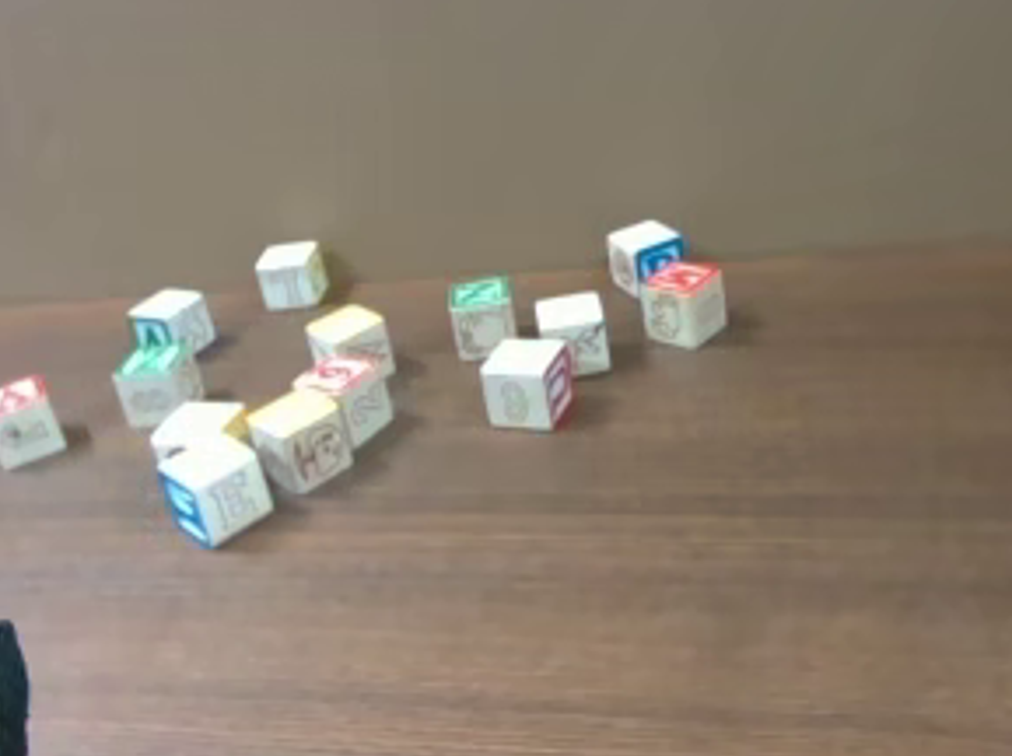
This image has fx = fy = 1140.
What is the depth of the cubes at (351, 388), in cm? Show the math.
Physical size ≈ 4.0 cm
Endpoints: (324, 361), (386, 422)
Apparent size = √((386 − 324)² + (422 − 361)²) = 87 px
Distance = focal length × physical size / apparent size = 1140 × 4.0 / 87 = 52.4 cm
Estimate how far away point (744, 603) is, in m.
0.383
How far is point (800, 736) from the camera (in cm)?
32.8
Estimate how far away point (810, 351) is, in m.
0.529
